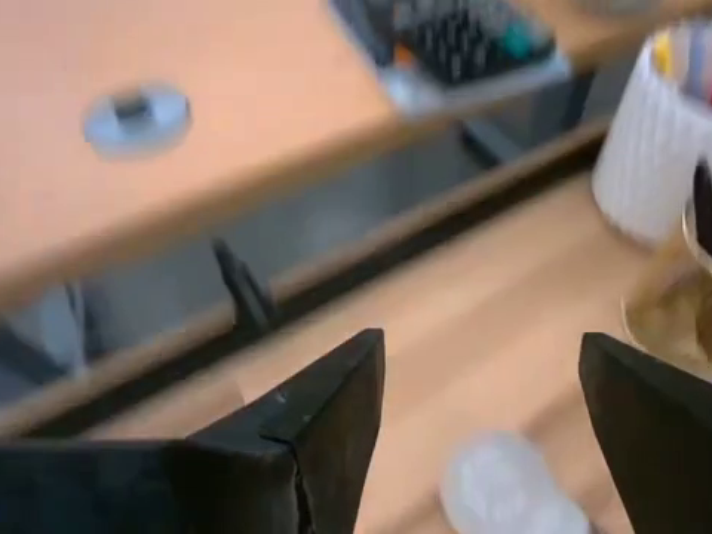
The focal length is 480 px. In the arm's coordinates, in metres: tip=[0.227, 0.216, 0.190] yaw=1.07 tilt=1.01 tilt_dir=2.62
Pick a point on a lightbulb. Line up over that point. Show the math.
Lightbulb: at (505, 482)
Where the gripper would land: (438, 510)
Offset right in the picture: about 0.031 m
Offset up in the picture: about 0.008 m
Picture right, in the arm's axes = (cos(yaw), sin(yaw)) = (cos(1.07), sin(1.07)) = (0.480, 0.877)
Picture up, in the arm's axes = (-sin(yaw), cos(yaw)) = (-0.877, 0.480)
Move = offset right * picture right + offset up * picture up = 0.031 * (0.480, 0.877) + 0.008 * (-0.877, 0.480) = (0.008, 0.031) m
Goal = tip + move = (0.227, 0.216) + (0.008, 0.031) = (0.235, 0.247) m
Length of the move = sqrt(0.008^2 + 0.031^2) = 0.032 m
Lined up to begin with (within 0.02 m)? 0.032 >= 0.02, so no
